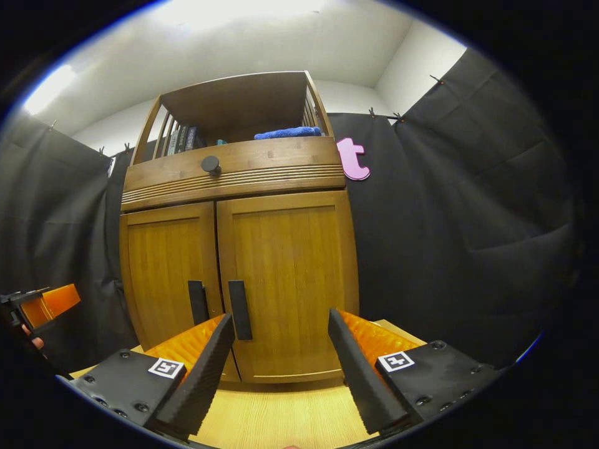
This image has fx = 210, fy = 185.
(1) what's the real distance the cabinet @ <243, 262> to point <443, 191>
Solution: Around 110.2 centimetres.
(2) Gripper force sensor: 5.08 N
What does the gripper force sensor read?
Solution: The gripper force sensor reads 5.08 N.
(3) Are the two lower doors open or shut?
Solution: Both of the lower doors are shut.
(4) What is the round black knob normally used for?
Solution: It is normally used for pulling the drawer open.
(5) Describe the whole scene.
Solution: A wooden cabinet with two doors, a drawer and an open top shelf stands in front of black cloth hung along the walls. Books and a folded blue cloth sit on the shelf, and a pink letter t is on the right. Black and orange gripper fingers reach in from the bottom of the view.
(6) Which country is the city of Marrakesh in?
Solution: Morocco
